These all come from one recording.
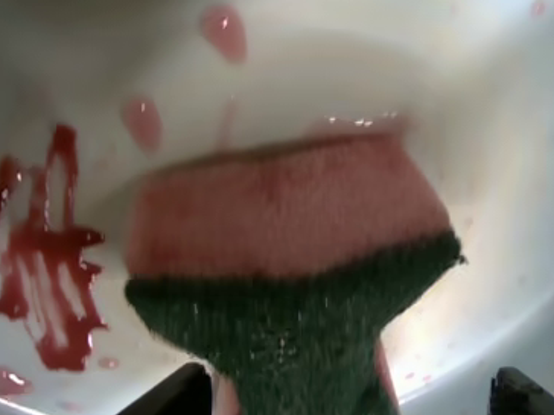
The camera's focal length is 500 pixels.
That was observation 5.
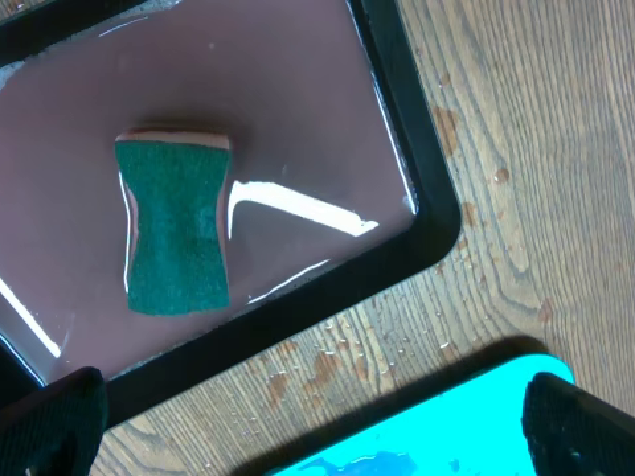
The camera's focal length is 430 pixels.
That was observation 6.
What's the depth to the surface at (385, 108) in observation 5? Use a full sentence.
Relative to the camera, the surface at (385, 108) in observation 5 sits at a depth of 3.6 inches.
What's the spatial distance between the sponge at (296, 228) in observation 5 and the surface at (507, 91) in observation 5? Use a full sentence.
Between the sponge at (296, 228) in observation 5 and the surface at (507, 91) in observation 5, the distance is 2.0 inches.
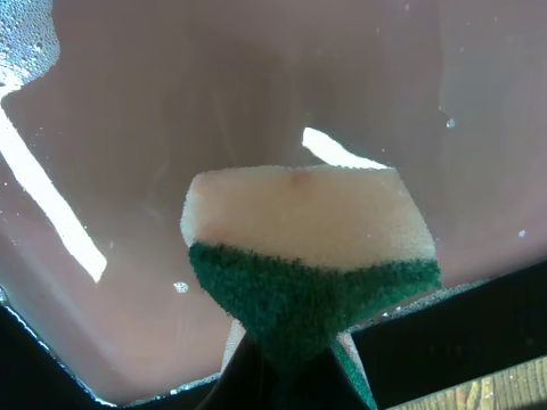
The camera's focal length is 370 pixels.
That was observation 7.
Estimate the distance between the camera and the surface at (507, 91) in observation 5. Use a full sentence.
The range from the camera to the surface at (507, 91) in observation 5 is 3.7 inches.
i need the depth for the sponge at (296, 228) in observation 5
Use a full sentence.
Measured from the camera, the sponge at (296, 228) in observation 5 is 3.3 inches away.
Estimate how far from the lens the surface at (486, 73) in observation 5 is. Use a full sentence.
Measured from the camera, the surface at (486, 73) in observation 5 is 3.5 inches away.
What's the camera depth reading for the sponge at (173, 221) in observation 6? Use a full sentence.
Measured from the camera, the sponge at (173, 221) in observation 6 is 8.3 inches away.
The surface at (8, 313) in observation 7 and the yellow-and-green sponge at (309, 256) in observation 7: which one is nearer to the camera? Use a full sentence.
The nearer to the camera, of the surface at (8, 313) in observation 7 and the yellow-and-green sponge at (309, 256) in observation 7, is the yellow-and-green sponge at (309, 256) in observation 7.
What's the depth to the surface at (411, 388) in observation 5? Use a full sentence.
The surface at (411, 388) in observation 5 is at a depth of 5.7 inches.
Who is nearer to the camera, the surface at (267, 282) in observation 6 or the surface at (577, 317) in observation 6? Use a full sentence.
Of the surface at (267, 282) in observation 6 and the surface at (577, 317) in observation 6, the lower depth value goes to the surface at (267, 282) in observation 6.
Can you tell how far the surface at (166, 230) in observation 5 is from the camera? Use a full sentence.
The camera depth at the surface at (166, 230) in observation 5 is 3.5 inches.
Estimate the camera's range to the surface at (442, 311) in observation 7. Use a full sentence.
The distance between the camera and the surface at (442, 311) in observation 7 comes out to 6.5 inches.
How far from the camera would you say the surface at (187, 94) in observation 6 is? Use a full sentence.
The distance between the lens and the surface at (187, 94) in observation 6 is 8.6 inches.
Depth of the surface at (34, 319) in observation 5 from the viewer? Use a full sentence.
Relative to the camera, the surface at (34, 319) in observation 5 sits at a depth of 4.3 inches.
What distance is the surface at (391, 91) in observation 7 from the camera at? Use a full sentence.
The camera depth at the surface at (391, 91) in observation 7 is 5.0 inches.
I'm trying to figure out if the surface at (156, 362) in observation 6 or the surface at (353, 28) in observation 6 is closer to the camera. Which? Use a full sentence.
Between the surface at (156, 362) in observation 6 and the surface at (353, 28) in observation 6, the lens is nearest to the surface at (353, 28) in observation 6.
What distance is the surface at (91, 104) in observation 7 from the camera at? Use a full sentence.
The depth of the surface at (91, 104) in observation 7 is 4.8 inches.
